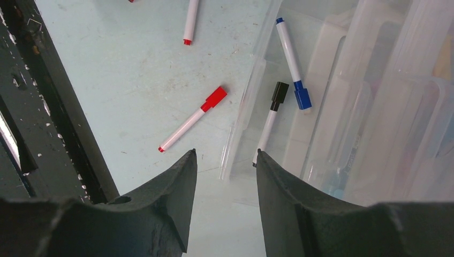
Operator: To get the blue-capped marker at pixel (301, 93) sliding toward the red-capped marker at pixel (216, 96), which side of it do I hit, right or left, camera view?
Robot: right
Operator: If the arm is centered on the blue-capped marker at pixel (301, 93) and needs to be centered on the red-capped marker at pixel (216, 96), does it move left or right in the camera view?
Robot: left
